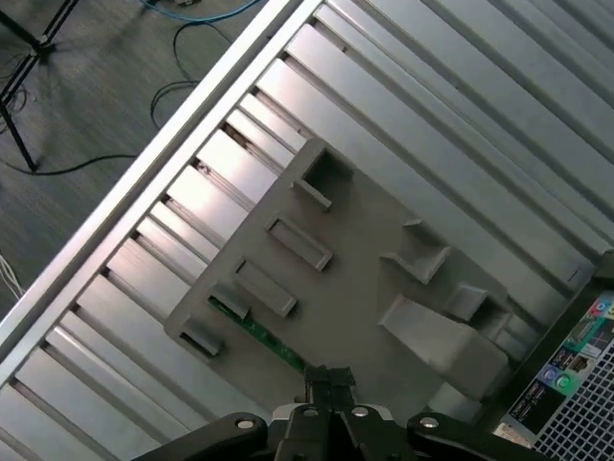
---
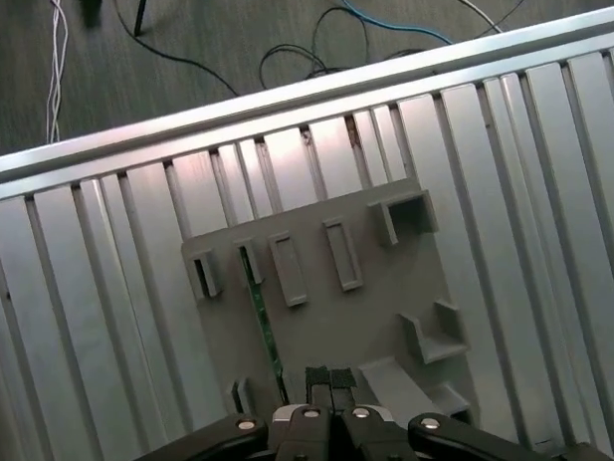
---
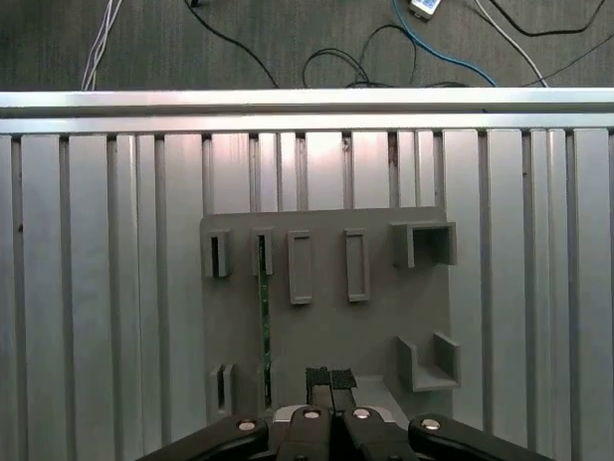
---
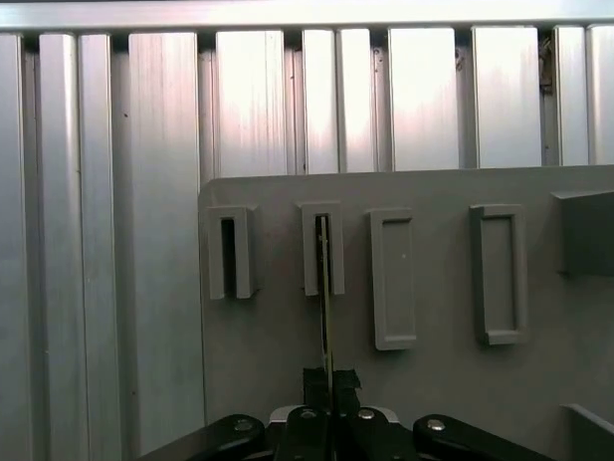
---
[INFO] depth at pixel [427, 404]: 17 cm
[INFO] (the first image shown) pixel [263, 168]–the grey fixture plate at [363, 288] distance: 13 cm
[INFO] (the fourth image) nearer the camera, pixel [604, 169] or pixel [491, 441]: pixel [491, 441]
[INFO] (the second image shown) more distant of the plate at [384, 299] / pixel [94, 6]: pixel [94, 6]
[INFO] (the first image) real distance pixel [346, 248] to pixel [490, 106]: 18 cm
